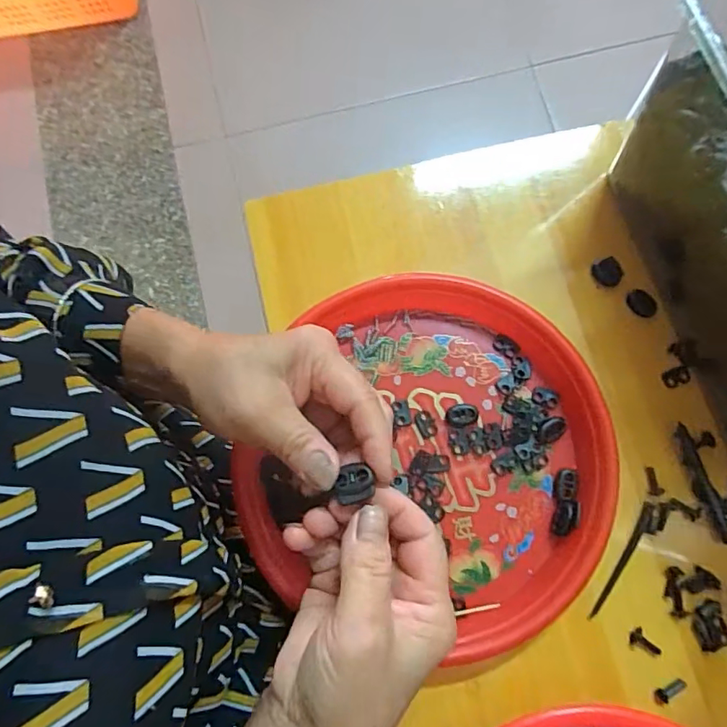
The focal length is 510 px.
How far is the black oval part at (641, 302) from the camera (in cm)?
36.4
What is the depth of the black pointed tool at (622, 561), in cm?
33.0
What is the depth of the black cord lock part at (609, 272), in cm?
36.9
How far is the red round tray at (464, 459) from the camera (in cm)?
33.4
